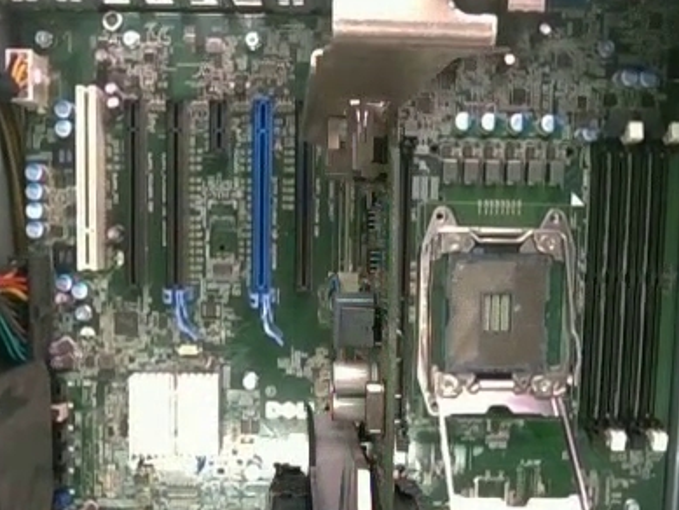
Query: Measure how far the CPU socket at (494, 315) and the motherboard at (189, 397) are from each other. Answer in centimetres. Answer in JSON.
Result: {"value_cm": 15.5}
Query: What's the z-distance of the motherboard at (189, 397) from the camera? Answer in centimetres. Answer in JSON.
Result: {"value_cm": 33.2}
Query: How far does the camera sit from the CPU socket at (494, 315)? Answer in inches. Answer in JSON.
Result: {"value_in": 13.4}
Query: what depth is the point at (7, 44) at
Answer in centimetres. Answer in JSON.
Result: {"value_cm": 32.1}
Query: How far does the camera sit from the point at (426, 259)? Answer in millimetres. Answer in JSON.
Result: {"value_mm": 338}
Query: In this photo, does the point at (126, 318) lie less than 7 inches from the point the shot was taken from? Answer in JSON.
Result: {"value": false}
